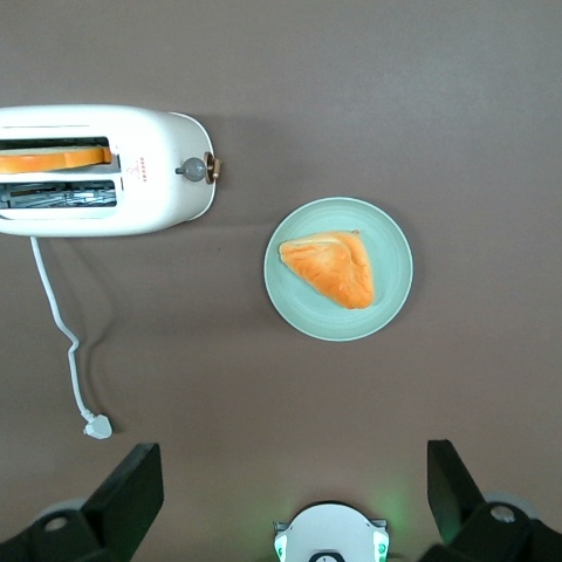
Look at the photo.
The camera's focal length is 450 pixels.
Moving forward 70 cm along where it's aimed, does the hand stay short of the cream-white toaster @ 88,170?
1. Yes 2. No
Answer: 2
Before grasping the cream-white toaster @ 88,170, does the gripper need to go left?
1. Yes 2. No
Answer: 1
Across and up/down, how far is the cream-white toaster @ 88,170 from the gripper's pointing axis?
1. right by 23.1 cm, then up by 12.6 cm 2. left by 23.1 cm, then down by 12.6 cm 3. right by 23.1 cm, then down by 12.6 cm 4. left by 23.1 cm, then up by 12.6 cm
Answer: 4
